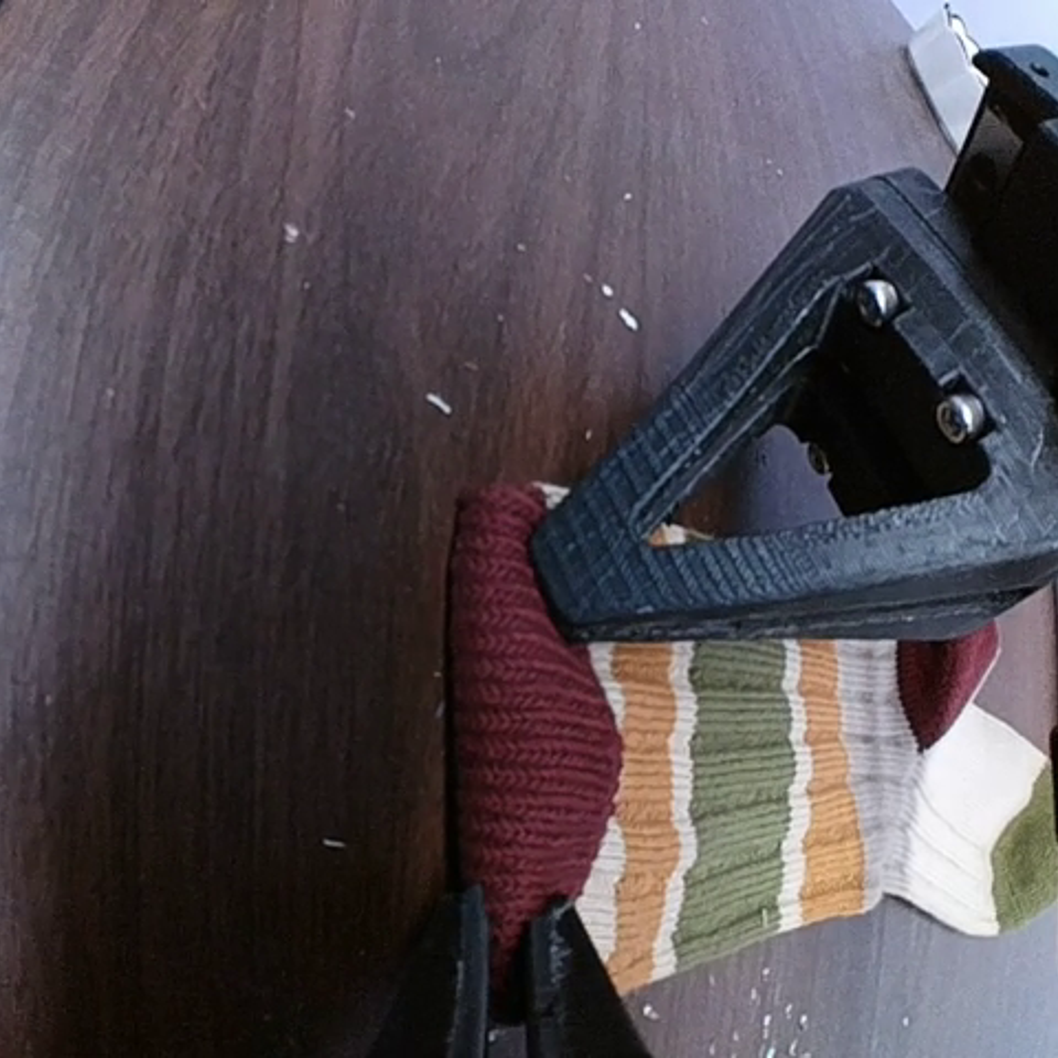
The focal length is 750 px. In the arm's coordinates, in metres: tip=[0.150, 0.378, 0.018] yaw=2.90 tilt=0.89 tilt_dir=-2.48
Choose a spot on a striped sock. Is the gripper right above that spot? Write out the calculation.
Striped sock: at (721, 794)
Going straight down, the gripper lands at: (508, 924)
Offset right in the picture ≈ 0.052 m
Offset up in the picture ≈ 0.013 m
Picture right, in the arm's axes = (cos(yaw), sin(yaw)) = (cos(2.90), sin(2.90)) = (-0.971, 0.239)
Picture up, in the arm's axes = (-sin(yaw), cos(yaw)) = (-0.239, -0.971)
Move = offset right × picture right + offset up × picture up = 0.052 × (-0.971, 0.239) + 0.013 × (-0.239, -0.971) = (-0.054, 0.000) m
Target = tip + move = (0.150, 0.378) + (-0.054, 0.000) = (0.096, 0.378) m
Length of the move = √((-0.054)² + 0.000²) = 0.054 m
Lined up (within 0.02 m)? 0.054 ≥ 0.02, so no
